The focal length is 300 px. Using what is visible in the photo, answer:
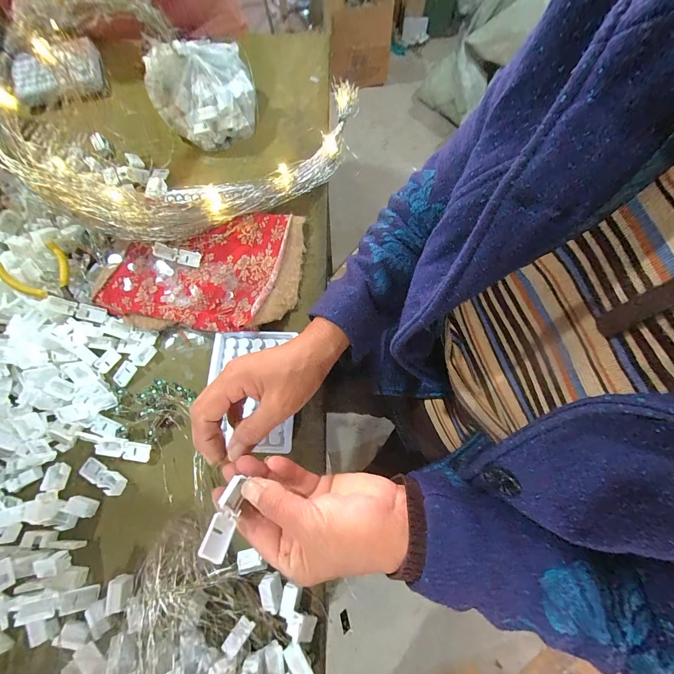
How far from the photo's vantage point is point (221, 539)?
0.207 metres

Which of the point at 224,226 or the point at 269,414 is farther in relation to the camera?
the point at 224,226

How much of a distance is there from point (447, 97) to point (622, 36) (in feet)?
5.536

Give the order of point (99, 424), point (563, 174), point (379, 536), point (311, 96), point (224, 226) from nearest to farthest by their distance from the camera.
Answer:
point (563, 174) < point (379, 536) < point (99, 424) < point (224, 226) < point (311, 96)

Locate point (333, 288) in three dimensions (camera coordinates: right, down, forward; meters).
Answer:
(-0.003, -0.049, 0.301)

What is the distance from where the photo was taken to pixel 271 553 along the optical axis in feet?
0.708

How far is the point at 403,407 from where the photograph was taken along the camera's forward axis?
0.393m

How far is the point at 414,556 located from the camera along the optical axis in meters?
0.193

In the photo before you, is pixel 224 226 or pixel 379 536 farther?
pixel 224 226

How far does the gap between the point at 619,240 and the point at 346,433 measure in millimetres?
940

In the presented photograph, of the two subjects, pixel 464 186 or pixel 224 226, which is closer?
pixel 464 186

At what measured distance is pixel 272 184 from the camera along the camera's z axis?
1.279 feet

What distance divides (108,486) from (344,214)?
1240 millimetres

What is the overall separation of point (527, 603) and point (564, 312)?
0.636 feet

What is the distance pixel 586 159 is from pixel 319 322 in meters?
0.205

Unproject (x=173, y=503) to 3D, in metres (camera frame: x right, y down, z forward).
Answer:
(-0.168, 0.171, 0.309)

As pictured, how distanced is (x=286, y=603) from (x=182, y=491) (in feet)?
0.478

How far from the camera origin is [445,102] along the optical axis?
1417mm

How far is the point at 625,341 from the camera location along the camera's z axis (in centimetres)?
17.5

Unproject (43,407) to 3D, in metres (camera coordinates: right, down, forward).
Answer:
(-0.309, 0.074, 0.318)

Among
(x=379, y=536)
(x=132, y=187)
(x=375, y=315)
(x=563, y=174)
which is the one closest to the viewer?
(x=563, y=174)

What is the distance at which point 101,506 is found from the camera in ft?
1.021

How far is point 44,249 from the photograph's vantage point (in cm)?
36.1
